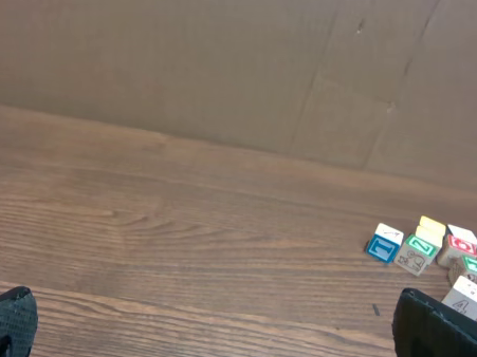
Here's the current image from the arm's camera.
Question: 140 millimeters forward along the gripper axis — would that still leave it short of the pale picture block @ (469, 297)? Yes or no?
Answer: Yes.

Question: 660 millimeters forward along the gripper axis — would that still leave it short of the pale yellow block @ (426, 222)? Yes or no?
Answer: No.

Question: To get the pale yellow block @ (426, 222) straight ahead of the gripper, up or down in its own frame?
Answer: To aim directly at the pale yellow block @ (426, 222), the end effector must shift, in its own frame, down.

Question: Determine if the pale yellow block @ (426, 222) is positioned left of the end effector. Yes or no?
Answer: No.

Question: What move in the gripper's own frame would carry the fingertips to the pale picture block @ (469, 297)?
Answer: Move 0.253 meters to the right, 0.173 meters down and 0.181 meters forward.

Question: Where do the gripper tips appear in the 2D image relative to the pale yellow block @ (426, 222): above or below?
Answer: The gripper tips appear below the pale yellow block @ (426, 222) in the 2D image.

